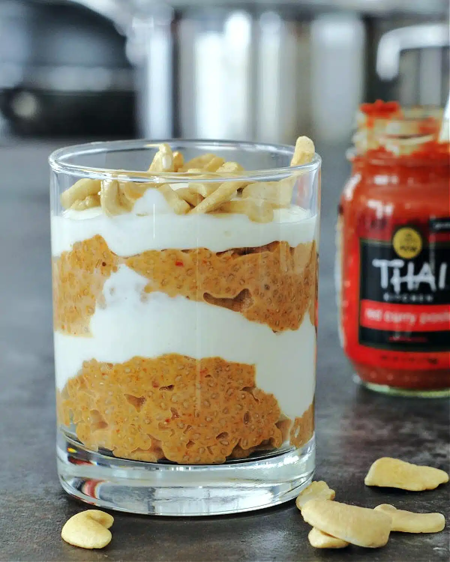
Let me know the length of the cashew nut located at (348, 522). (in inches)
That's around 1.0 in.

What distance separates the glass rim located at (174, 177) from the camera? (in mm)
I'd say 385 mm.

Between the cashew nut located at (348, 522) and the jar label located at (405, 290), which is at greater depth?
Probably the jar label.

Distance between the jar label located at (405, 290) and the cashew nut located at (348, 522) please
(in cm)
Approximately 15.2 cm.

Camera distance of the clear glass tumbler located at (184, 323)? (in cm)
Maybe 39.5 cm.

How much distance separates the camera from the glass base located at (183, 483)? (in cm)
Roughly 40.0 cm.

